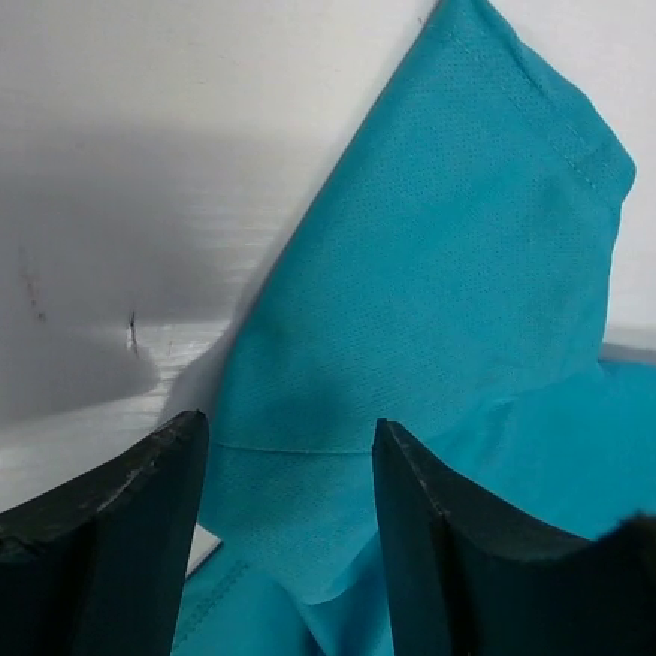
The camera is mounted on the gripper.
<question>Is the gripper going to be short of the cloth at (432, 299) even after moving 2.9 centimetres in the direction it points? Yes or no?</question>
<answer>yes</answer>
<question>Is the cloth at (432, 299) to your left, gripper-wise? Yes or no?</question>
<answer>no</answer>
